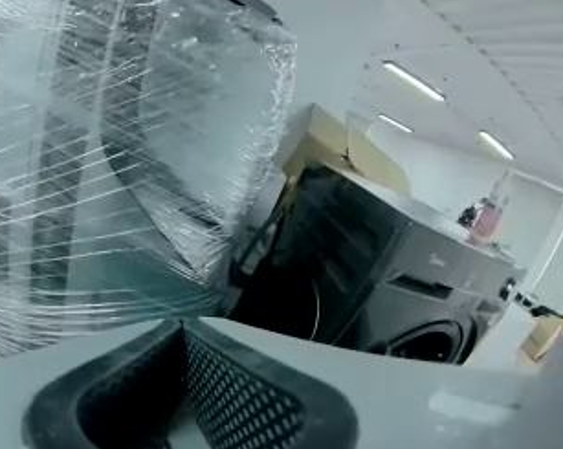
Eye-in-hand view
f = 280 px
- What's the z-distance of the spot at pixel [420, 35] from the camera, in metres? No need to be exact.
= 2.87
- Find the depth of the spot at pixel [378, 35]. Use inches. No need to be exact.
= 130
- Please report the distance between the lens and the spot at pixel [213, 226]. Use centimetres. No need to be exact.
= 42
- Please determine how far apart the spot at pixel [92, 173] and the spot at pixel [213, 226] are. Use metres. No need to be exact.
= 0.20
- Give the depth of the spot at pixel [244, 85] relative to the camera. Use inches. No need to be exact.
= 13
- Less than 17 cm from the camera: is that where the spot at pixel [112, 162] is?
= No
